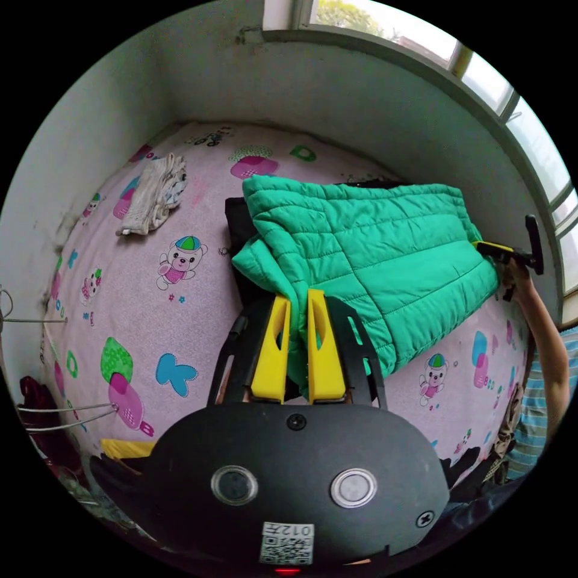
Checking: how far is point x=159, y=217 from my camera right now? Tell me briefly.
Around 24 centimetres.
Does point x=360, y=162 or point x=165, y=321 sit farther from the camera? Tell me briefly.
Point x=360, y=162, by depth.
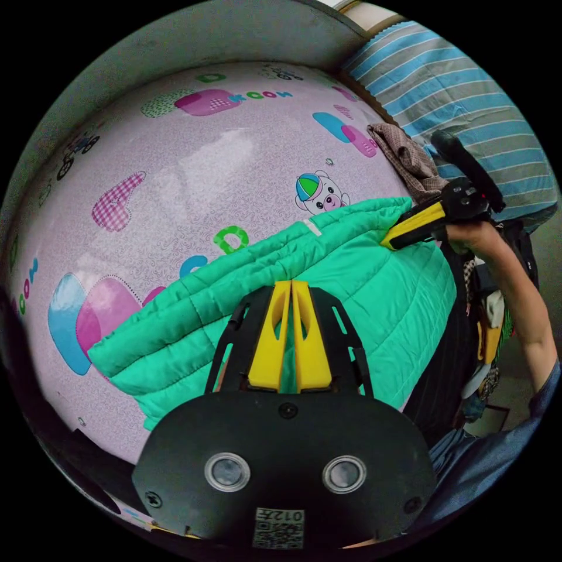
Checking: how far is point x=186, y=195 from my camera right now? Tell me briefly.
Around 15 centimetres.
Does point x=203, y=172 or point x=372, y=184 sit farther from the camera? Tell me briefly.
Point x=372, y=184, by depth.
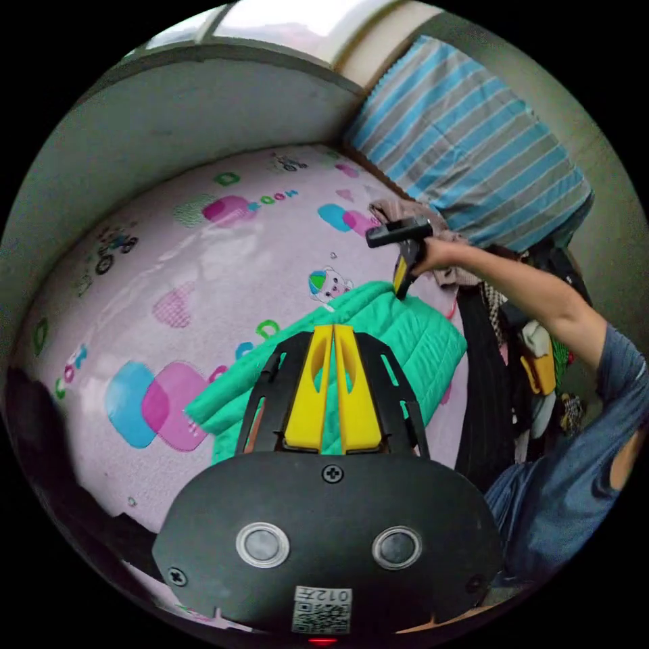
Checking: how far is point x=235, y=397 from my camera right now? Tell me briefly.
Around 20 centimetres.
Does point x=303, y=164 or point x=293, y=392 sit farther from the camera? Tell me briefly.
Point x=303, y=164, by depth.
